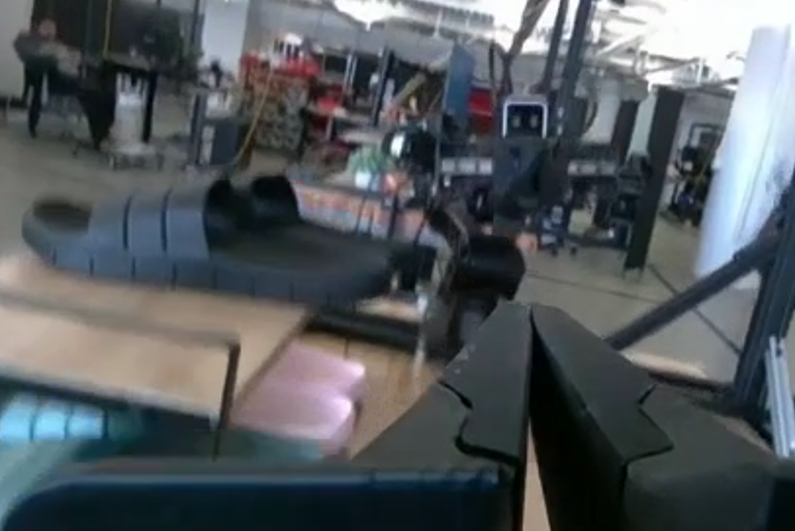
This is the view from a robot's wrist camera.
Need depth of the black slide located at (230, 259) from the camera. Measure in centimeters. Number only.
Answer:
42
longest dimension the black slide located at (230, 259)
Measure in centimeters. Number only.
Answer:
25
